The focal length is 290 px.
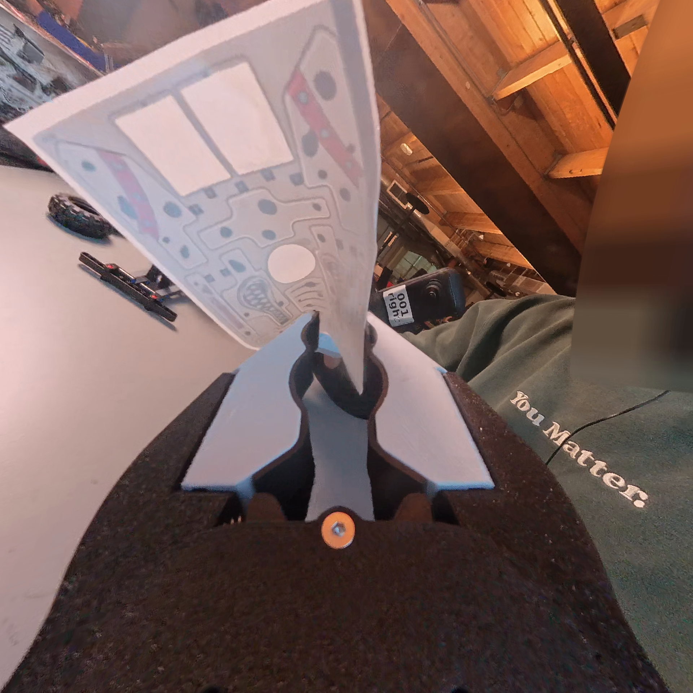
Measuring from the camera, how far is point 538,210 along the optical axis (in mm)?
4018

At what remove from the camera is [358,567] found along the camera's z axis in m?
0.048

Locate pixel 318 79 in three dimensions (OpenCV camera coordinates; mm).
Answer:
(-7, -63, 68)

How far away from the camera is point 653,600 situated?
0.184 metres

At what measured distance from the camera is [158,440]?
0.074 meters

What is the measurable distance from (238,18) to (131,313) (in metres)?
0.282

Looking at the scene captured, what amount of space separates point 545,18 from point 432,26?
1053 mm

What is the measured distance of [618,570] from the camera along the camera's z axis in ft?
0.659

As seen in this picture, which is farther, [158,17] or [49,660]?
[158,17]

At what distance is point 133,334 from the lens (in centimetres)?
25.7

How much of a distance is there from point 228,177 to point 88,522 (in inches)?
6.59

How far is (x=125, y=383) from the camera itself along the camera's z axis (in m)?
0.211

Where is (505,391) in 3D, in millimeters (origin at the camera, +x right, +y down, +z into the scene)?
(190, 53, 347)

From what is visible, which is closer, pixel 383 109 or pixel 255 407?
pixel 255 407

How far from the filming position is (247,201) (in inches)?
4.00

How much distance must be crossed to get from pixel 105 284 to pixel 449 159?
14.185 ft

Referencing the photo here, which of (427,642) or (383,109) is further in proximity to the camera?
(383,109)

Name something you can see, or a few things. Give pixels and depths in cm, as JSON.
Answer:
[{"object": "sticker sheet", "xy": [232, 180], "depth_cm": 9.6}]
